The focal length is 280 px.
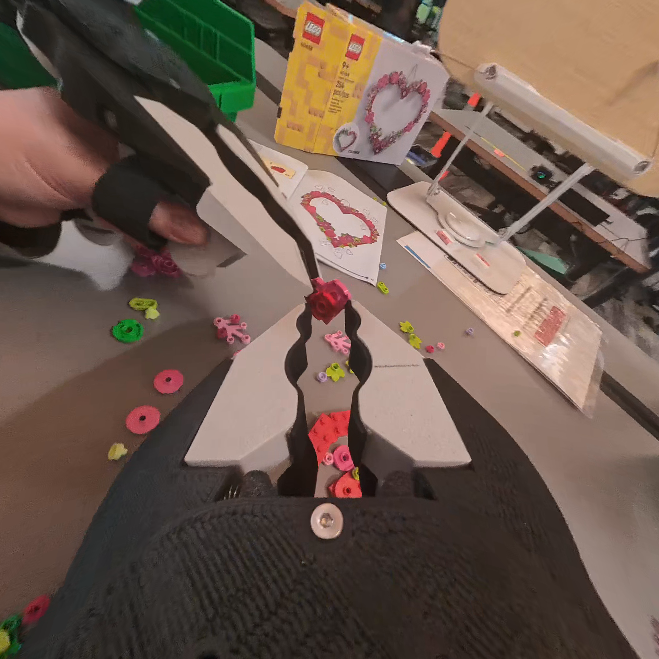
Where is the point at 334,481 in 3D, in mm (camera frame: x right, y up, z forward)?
(3, -97, 176)

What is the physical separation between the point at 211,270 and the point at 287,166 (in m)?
0.280

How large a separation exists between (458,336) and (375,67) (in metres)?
0.355

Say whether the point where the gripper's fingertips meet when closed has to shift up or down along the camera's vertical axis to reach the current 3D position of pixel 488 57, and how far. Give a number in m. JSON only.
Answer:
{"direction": "up", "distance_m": 0.278}

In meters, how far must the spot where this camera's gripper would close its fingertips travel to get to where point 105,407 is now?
0.138

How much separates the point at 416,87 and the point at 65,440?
54.7 centimetres

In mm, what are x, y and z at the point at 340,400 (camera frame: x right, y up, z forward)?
(9, -54, 210)

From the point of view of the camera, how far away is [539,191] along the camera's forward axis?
123.9cm

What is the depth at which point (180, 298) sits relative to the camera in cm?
20.9

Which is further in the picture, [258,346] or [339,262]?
[339,262]

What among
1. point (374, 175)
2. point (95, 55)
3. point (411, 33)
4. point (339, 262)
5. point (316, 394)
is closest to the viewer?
point (95, 55)

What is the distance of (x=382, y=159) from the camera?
480mm

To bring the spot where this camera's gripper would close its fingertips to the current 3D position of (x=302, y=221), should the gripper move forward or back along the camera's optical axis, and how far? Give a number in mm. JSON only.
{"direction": "forward", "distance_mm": 151}

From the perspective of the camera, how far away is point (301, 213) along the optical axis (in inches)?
12.24

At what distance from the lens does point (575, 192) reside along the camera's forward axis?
3.941 feet

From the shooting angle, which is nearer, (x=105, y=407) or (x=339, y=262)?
(x=105, y=407)

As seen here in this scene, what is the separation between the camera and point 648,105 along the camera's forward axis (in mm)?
285

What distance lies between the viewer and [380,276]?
311 millimetres

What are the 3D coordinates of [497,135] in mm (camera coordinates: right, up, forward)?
(947, 1093, 1559)

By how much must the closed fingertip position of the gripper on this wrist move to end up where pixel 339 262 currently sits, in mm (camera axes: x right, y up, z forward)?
(12, 58, 143)

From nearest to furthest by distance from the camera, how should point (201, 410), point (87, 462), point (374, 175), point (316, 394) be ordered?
point (201, 410) → point (87, 462) → point (316, 394) → point (374, 175)

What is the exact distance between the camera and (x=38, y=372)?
15.4 centimetres

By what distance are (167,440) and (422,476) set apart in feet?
0.203

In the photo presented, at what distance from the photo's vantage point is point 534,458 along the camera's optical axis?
0.244 meters

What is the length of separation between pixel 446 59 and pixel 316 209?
21.6 centimetres

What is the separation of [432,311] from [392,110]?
32.4cm

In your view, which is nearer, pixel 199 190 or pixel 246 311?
pixel 199 190
